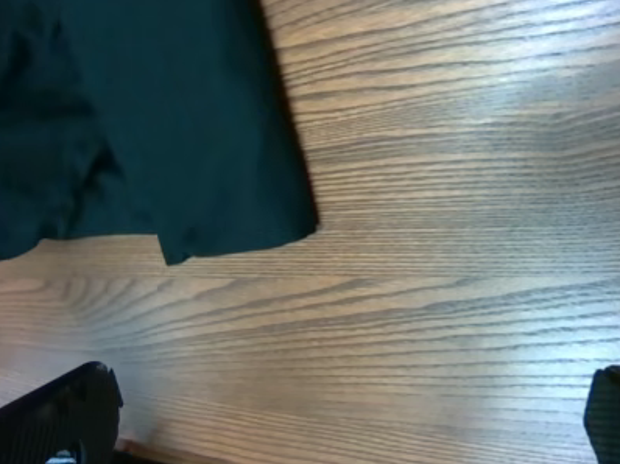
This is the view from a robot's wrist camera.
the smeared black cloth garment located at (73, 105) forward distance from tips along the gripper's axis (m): 0.318
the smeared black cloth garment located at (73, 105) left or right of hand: left
